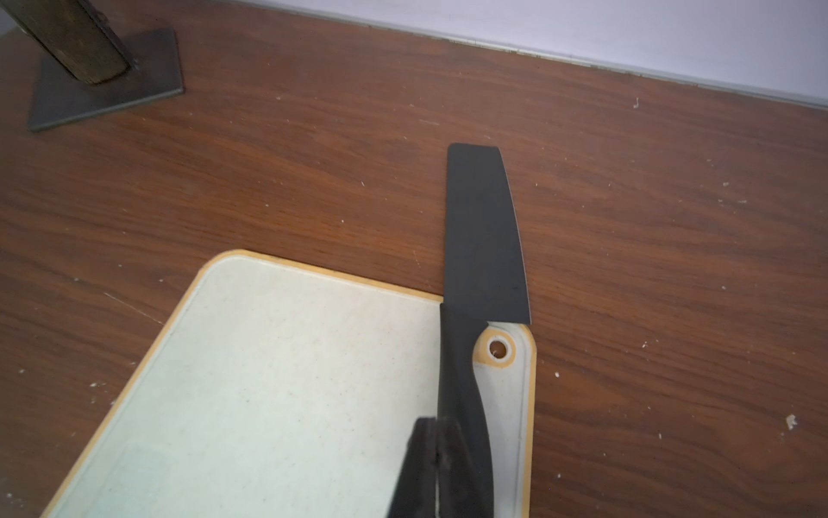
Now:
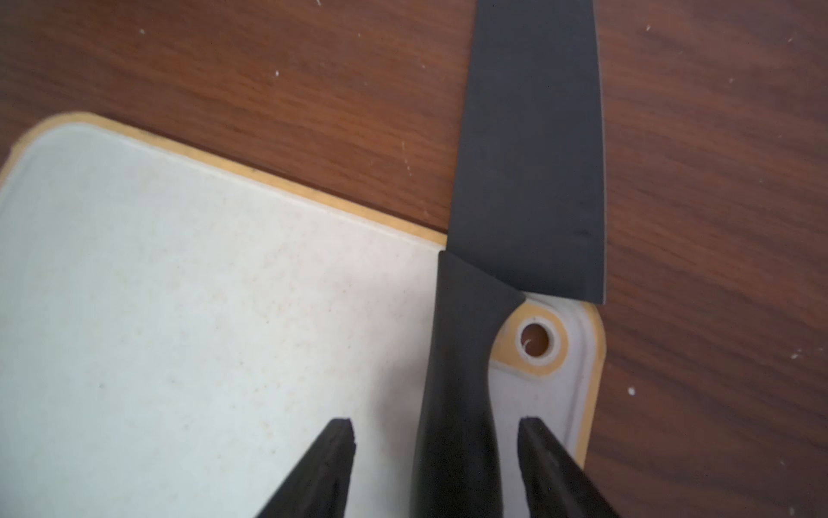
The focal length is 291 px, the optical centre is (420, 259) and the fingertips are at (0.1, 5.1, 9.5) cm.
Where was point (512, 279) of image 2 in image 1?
[480, 315]
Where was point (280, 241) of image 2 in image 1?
[350, 308]
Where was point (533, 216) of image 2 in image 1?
[487, 282]
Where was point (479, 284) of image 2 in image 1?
[462, 318]
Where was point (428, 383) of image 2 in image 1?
[441, 379]
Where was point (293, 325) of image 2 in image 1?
[360, 354]
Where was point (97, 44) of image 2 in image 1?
[242, 213]
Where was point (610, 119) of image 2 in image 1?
[523, 230]
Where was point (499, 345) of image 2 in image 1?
[477, 353]
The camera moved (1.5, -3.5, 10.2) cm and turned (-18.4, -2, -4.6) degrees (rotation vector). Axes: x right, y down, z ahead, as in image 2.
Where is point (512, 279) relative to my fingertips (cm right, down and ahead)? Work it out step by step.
Match in image 1: (480, 315)
Lens distortion: small, but non-square pixels can throw off triangulation
Estimated depth ≈ 12.0 cm
Right of the camera = (x - centre x) * depth / focal length = (512 - 420) * 12.0 / 291 = 3.8 cm
Down from the camera = (y - centre y) * depth / focal length = (279 - 259) * 12.0 / 291 = 0.8 cm
From the fingertips = (right, down, depth) - fingertips = (3.8, 0.8, 12.0) - (0.1, 5.1, 9.5) = (3.7, -4.3, 2.5) cm
If I closed now, would that point be between the fingertips? no
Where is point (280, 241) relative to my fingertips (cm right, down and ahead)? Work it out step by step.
Match in image 1: (350, 308)
Lens distortion: small
Without the rotation = (350, 308) rotated by (18.4, 2, 4.6) degrees = (361, 208)
Shift in x = 361 - 280 = 81 px
Pixels from centre = 361 - 420 = -59 px
Depth = (focal length * move right - pixels from centre * move ahead) / shift = (291 * 1.5 - (-59) * 10.2) / 81 = (436.5 - (-601.8)) / 81 = 1038.3 / 81 = 12.8 cm
Right of the camera = (x - centre x) * depth / focal length = (280 - 420) * 12.8 / 291 = -6.2 cm
Down from the camera = (y - centre y) * depth / focal length = (241 - 259) * 12.8 / 291 = -0.8 cm
From the fingertips = (right, down, depth) - fingertips = (-6.2, -0.8, 12.8) - (0.1, 5.1, 9.5) = (-6.3, -5.9, 3.3) cm
If I closed now, would that point be between the fingertips? no
